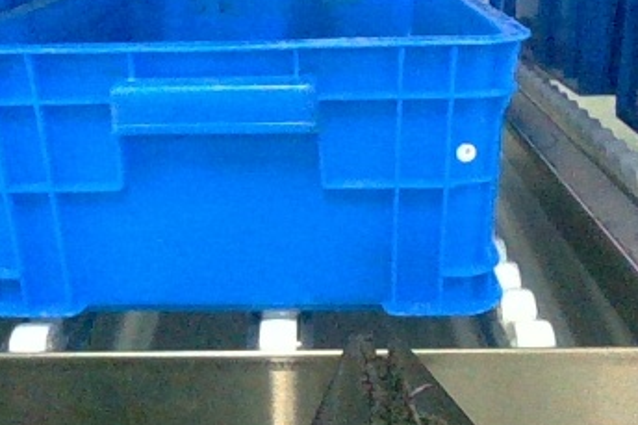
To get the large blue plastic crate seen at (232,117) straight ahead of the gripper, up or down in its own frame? down
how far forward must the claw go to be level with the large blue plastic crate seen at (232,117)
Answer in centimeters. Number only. 26.3
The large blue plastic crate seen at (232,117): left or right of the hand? left
